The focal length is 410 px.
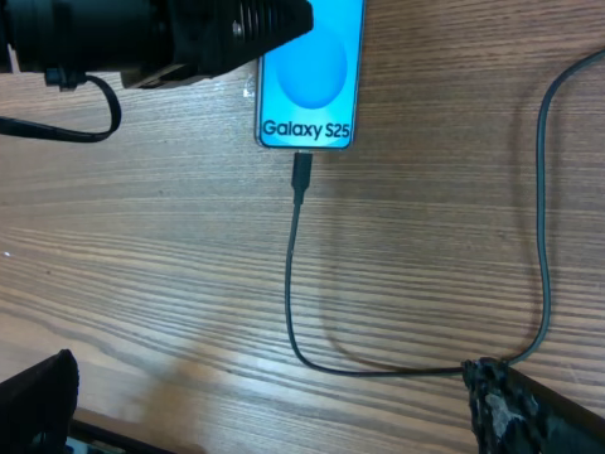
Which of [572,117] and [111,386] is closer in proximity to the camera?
[572,117]

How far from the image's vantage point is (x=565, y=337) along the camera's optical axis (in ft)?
0.87

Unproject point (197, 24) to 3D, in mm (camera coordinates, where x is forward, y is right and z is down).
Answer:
(169, -45, -86)

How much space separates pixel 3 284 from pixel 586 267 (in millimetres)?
564

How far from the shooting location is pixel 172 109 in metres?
0.33

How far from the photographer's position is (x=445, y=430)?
30.6cm

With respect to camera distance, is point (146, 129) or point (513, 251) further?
point (146, 129)

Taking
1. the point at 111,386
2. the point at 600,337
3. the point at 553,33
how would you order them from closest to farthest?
the point at 553,33, the point at 600,337, the point at 111,386

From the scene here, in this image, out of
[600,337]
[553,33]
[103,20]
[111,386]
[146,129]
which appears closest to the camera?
[103,20]

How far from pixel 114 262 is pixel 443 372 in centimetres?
30.5

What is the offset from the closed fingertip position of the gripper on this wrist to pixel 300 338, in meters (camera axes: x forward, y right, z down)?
(0.238, 0.005, 0.056)

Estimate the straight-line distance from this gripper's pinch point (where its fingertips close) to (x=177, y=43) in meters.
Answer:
0.14

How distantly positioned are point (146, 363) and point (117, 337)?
0.04 metres

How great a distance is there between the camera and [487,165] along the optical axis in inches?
10.25

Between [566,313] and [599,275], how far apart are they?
0.097ft

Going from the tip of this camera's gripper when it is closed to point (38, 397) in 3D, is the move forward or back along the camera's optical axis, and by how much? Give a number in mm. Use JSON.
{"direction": "back", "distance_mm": 19}

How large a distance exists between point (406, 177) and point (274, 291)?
0.14 metres

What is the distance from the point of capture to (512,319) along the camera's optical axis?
274mm

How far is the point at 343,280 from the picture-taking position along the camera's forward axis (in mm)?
309

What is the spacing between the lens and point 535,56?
240 millimetres

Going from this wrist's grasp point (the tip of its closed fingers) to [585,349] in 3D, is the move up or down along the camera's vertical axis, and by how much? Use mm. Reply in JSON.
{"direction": "down", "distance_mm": 41}

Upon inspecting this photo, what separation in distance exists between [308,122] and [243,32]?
0.243ft

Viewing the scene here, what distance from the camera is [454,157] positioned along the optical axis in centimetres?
26.6

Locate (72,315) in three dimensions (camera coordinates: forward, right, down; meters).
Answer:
(0.425, -0.249, 0.096)

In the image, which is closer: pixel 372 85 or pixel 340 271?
pixel 372 85

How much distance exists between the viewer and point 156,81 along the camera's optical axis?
0.680 feet

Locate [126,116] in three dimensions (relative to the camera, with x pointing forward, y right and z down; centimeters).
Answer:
(34.8, -15.5, -9.7)
